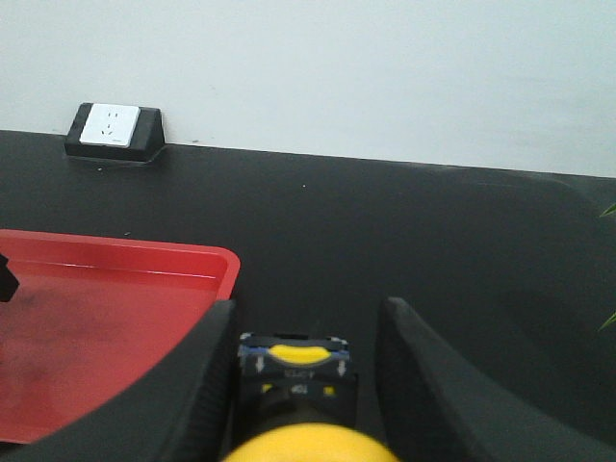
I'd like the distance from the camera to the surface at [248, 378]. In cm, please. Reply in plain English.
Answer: The surface at [248, 378] appears at a camera distance of 10.3cm.
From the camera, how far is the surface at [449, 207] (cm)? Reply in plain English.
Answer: Looking through the camera, the surface at [449, 207] is about 75.2cm away.
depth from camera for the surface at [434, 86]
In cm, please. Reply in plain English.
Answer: The estimated depth of the surface at [434, 86] from the camera is 81.7cm.
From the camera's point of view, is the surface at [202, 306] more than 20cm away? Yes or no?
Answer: Yes
